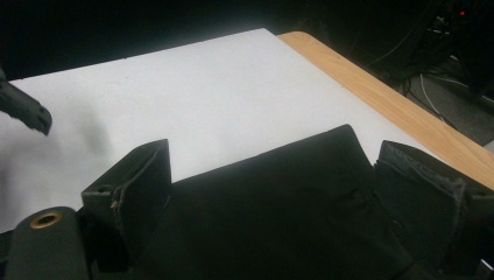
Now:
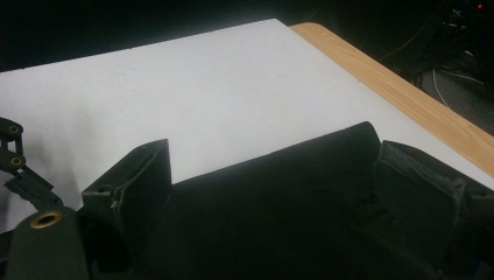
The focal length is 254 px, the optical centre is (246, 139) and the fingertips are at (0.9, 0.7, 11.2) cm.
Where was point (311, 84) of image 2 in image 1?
[297, 90]
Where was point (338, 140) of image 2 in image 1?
[322, 141]
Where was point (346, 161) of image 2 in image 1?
[329, 161]
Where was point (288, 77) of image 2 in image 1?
[275, 84]
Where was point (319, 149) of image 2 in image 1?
[306, 149]
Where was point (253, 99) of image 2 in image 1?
[243, 104]
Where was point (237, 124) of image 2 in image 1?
[229, 127]
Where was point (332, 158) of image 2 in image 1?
[316, 158]
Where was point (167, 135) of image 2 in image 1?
[165, 137]
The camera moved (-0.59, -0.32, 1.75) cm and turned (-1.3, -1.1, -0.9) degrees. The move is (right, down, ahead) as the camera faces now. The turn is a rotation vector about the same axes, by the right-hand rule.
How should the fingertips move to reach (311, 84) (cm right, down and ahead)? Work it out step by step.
Same point in image 1: (297, 90)
Lens distortion: small
With the camera's turn undone = (297, 90) rotated by (1.3, 1.1, 0.9) degrees = (303, 85)
Disparity in x = 303 - 311 = -8 px, too small to triangulate
Estimated depth ~ 32.4 cm
Right of the camera = (x - centre x) * depth / focal length = (311 - 246) * 32.4 / 254 = 8.3 cm
Down from the camera = (y - centre y) * depth / focal length = (84 - 139) * 32.4 / 254 = -7.0 cm
Offset = (right, down, depth) - fingertips = (8.3, -7.0, 32.4) - (0.9, 0.7, 11.2) = (7.4, -7.7, 21.2) cm
Between the fingers? no
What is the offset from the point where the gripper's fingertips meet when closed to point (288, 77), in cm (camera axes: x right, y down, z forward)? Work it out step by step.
Same point in image 1: (275, 84)
Lens distortion: small
With the camera's turn undone = (275, 84) rotated by (1.3, 1.1, 0.9) degrees = (281, 78)
Disparity in x = 281 - 288 = -7 px, too small to triangulate
Estimated depth ~ 33.0 cm
Right of the camera = (x - centre x) * depth / focal length = (288 - 246) * 33.0 / 254 = 5.5 cm
Down from the camera = (y - centre y) * depth / focal length = (77 - 139) * 33.0 / 254 = -8.1 cm
Offset = (right, down, depth) - fingertips = (5.5, -8.1, 33.0) - (0.9, 0.7, 11.2) = (4.6, -8.8, 21.8) cm
Between the fingers? no
